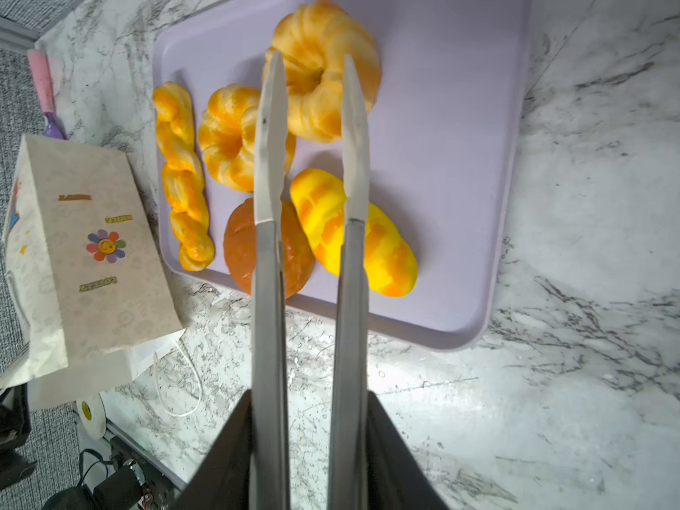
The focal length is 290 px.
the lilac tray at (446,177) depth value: 0.21 m
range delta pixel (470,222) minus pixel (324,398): -0.08 m
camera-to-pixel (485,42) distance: 0.19 m
